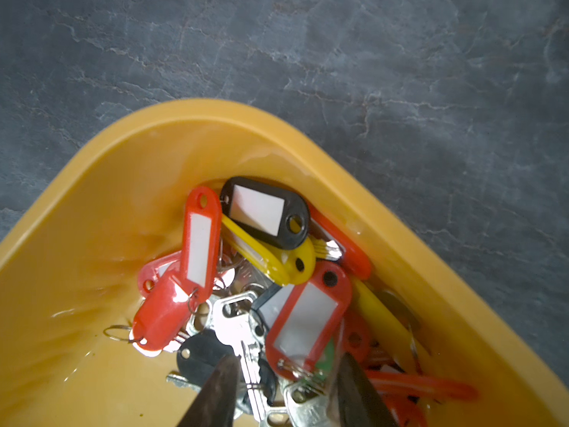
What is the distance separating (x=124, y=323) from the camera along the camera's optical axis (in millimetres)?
137

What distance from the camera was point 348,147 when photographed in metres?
0.132

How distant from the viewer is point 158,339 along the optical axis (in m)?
0.120

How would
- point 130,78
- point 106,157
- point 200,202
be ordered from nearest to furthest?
point 106,157, point 200,202, point 130,78

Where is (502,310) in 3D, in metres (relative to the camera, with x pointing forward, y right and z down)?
(0.114, 0.098, 0.040)

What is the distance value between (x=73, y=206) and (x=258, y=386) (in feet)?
0.310

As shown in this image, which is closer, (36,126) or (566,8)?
(566,8)

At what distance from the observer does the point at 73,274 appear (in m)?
0.105

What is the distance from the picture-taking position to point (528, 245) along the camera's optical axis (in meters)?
0.115

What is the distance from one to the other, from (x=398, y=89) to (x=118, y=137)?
0.126 m

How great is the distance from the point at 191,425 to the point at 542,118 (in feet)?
0.583

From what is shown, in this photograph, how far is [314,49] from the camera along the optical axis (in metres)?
0.140

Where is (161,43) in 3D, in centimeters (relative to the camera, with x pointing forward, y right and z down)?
(15.6, -7.4, -9.6)

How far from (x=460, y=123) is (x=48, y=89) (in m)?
0.243

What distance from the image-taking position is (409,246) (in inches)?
2.39

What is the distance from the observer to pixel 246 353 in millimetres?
110

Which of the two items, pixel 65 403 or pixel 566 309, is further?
pixel 65 403

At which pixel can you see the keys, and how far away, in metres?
[233,327], 0.110 metres
